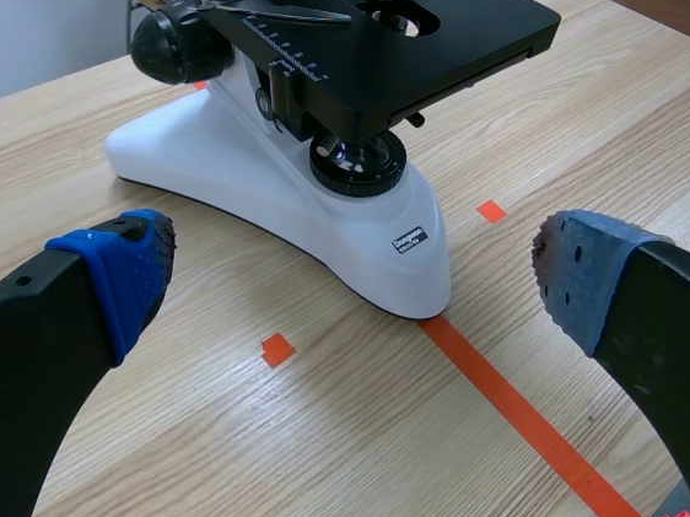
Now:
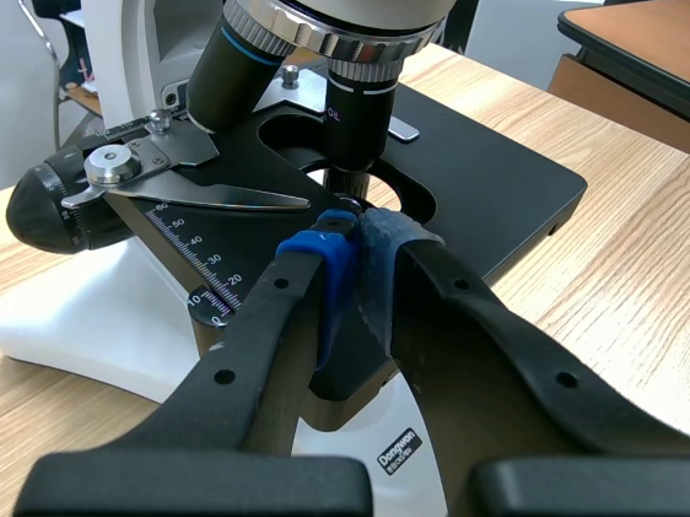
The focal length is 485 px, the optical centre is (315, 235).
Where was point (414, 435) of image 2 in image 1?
[422, 231]
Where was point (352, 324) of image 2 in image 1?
[371, 78]
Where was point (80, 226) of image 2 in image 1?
[183, 58]
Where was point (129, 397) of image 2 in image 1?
[210, 210]
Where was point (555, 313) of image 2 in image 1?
[564, 180]
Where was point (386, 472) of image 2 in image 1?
[398, 251]
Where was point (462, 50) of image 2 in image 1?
out of view
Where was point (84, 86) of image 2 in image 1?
out of view
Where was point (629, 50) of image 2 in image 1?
out of view
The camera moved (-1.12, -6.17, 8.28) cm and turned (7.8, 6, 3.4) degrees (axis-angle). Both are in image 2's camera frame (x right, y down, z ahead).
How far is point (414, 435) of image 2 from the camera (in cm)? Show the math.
Match in image 1: (422, 231)
Lens distortion: small
Corrected for the turn = (422, 231) rotated by (-7.8, -6, -3.4) degrees = (372, 292)
Shift in y = 292 − 435 = -143 px
Pixels from centre = 292 − 235 = 57 px
Depth = (focal length × move down − pixels from centre × move ahead) ÷ shift = (485 × (-6.17) − 57 × 8.28) ÷ (-143) = (-2992.45 − 471.96) ÷ (-143) = -3464.41 ÷ (-143) = 24.2 cm
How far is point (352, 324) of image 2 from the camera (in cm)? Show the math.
Match in image 1: (371, 78)
Lens distortion: small
Corrected for the turn = (371, 78) rotated by (-7.8, -6, -3.4) degrees = (312, 148)
Shift in y = 148 − 324 = -176 px
Pixels from centre = 148 − 235 = -87 px
Depth = (focal length × move down − pixels from centre × move ahead) ÷ shift = (485 × (-6.17) − (-87) × 8.28) ÷ (-176) = (-2992.45 − (-720.36)) ÷ (-176) = -2272.09 ÷ (-176) = 12.9 cm
